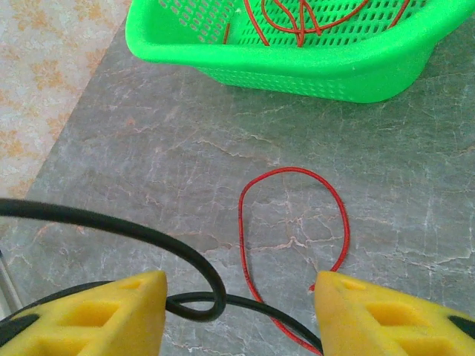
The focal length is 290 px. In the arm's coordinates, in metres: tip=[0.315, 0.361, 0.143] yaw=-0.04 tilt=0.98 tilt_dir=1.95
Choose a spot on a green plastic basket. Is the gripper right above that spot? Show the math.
Green plastic basket: at (361, 62)
Spot straight below the gripper: (339, 292)
Offset right in the picture ≈ 0.046 m
Offset up in the picture ≈ 0.092 m
Picture right, in the arm's axes = (cos(yaw), sin(yaw)) = (cos(-0.04), sin(-0.04)) = (0.999, -0.040)
Picture up, in the arm's axes = (-sin(yaw), cos(yaw)) = (0.040, 0.999)
Move = offset right · picture right + offset up · picture up = 0.046 · (0.999, -0.040) + 0.092 · (0.040, 0.999) = (0.050, 0.090) m
Target = tip + move = (0.315, 0.361) + (0.050, 0.090) = (0.365, 0.451) m
Distance to move = √(0.050² + 0.090²) = 0.103 m
Lined up (within 0.02 m)? 0.103 ≥ 0.02, so no
